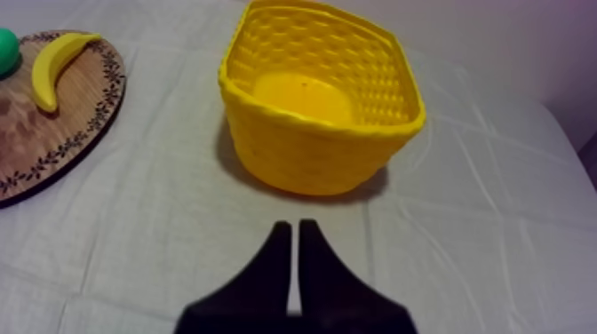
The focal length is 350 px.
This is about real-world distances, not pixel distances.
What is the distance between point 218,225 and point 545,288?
385mm

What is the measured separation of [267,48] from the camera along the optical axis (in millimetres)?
405

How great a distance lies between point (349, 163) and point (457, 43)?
1.677ft

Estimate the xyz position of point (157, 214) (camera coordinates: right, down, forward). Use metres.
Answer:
(-0.128, 0.039, 0.273)

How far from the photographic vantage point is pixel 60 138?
0.923 ft

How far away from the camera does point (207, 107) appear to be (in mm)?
371

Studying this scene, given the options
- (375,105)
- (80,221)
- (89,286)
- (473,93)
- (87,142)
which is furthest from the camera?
(473,93)

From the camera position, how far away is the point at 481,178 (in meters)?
0.428

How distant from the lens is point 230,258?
0.875 ft

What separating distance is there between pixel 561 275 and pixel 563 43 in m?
0.547

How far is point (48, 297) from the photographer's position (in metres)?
0.195

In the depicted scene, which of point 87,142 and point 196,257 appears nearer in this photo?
point 196,257

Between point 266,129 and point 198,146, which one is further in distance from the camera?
point 198,146

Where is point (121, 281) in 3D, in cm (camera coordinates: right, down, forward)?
(-14.3, 8.6, 22.6)

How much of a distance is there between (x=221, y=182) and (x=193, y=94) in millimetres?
130

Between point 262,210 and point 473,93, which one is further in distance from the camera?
point 473,93

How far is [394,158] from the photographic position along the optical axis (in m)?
0.400

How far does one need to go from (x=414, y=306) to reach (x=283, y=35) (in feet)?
1.099

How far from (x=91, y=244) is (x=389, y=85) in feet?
1.101

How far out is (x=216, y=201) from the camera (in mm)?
298

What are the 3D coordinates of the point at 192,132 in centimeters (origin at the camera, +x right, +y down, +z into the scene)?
(-12.0, -3.7, 34.1)

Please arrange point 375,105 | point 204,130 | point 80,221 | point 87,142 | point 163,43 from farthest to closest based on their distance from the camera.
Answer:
1. point 163,43
2. point 375,105
3. point 204,130
4. point 87,142
5. point 80,221

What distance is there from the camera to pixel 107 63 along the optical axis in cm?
36.0
